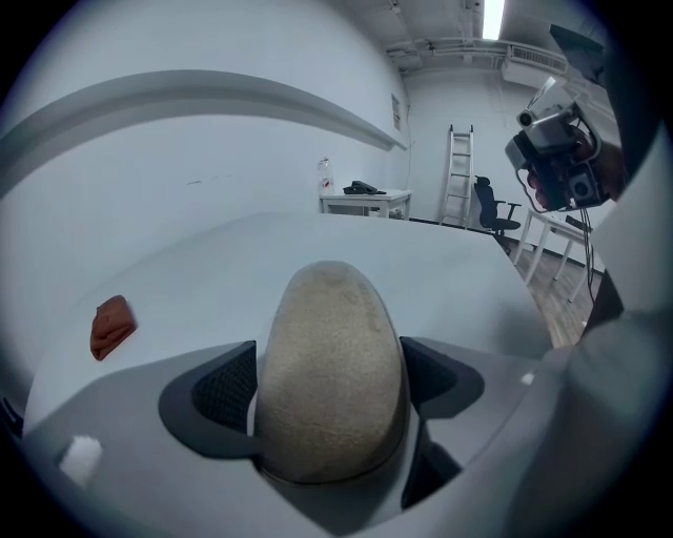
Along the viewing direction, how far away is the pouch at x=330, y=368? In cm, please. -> The camera is 6.2 cm from the pouch at x=330, y=368.
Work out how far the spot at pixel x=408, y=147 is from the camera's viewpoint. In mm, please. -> 2264 mm, roughly.
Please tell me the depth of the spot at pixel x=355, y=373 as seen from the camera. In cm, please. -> Approximately 6.2 cm.
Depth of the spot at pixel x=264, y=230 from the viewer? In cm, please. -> Close to 45.5 cm.
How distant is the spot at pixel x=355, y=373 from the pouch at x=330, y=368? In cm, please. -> Roughly 1.1 cm in a straight line.
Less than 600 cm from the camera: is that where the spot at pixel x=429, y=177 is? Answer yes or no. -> yes
